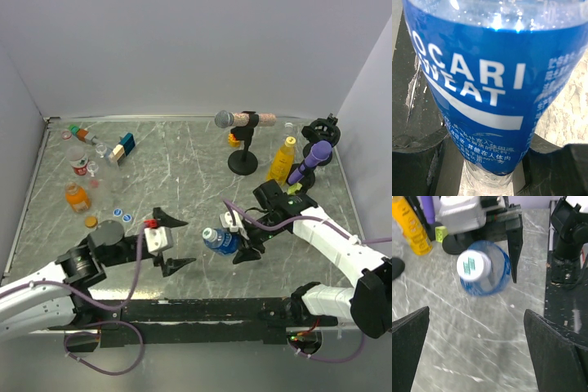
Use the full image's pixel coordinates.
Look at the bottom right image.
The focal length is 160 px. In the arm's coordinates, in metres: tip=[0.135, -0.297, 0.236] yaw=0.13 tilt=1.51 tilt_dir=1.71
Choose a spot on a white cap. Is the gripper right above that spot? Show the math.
White cap: at (472, 265)
Where the gripper would land: (498, 366)
Offset right in the image ≈ -0.003 m
Offset up in the image ≈ 0.042 m
Image right, in the arm's axes = (cos(yaw), sin(yaw)) = (cos(0.13), sin(0.13)) = (0.992, 0.130)
Image up, in the arm's axes = (-sin(yaw), cos(yaw)) = (-0.130, 0.992)
Move = offset right × image right + offset up × image up = -0.003 × (0.992, 0.130) + 0.042 × (-0.130, 0.992) = (-0.008, 0.041) m
Target = tip + move = (0.135, -0.297) + (-0.008, 0.041) = (0.127, -0.256) m
Distance to move = √((-0.008)² + 0.041²) = 0.042 m
Lined up (within 0.02 m)? 0.042 ≥ 0.02, so no
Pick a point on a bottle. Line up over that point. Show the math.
Bottle: at (494, 277)
Where the gripper would land: (498, 366)
Offset right in the image ≈ 0.016 m (as if seen from straight overhead; perspective puts the point's pixel left of the landing spot)
Offset up in the image ≈ 0.050 m
Image right, in the arm's axes = (cos(yaw), sin(yaw)) = (cos(0.13), sin(0.13)) = (0.992, 0.130)
Image up, in the arm's axes = (-sin(yaw), cos(yaw)) = (-0.130, 0.992)
Move = offset right × image right + offset up × image up = 0.016 × (0.992, 0.130) + 0.050 × (-0.130, 0.992) = (0.009, 0.052) m
Target = tip + move = (0.135, -0.297) + (0.009, 0.052) = (0.144, -0.245) m
Distance to move = √(0.009² + 0.052²) = 0.053 m
Already lined up (within 0.02 m)? 0.053 ≥ 0.02, so no
